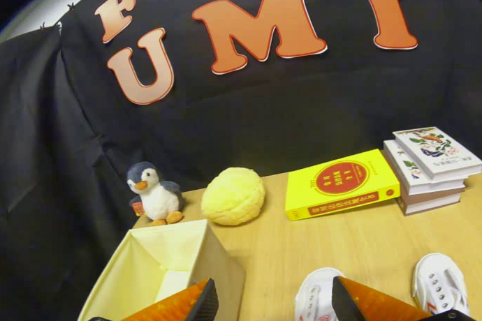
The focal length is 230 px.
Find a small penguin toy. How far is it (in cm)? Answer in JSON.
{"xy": [160, 197], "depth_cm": 63.2}
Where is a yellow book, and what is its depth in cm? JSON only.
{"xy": [352, 181], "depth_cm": 49.1}
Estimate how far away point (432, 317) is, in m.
0.066
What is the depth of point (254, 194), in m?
0.534
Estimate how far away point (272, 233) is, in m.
0.506
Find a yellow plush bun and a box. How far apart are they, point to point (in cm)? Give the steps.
Yellow plush bun: at (234, 192), depth ≈ 51.8 cm
Box: at (169, 256), depth ≈ 42.3 cm
Gap in the image plane ≈ 19.8 cm
Depth gap = 51.8 - 42.3 = 9.5 cm
Distance = √(gap in the image plane² + depth gap²) = √(19.8² + 9.5²) = 22.0 cm
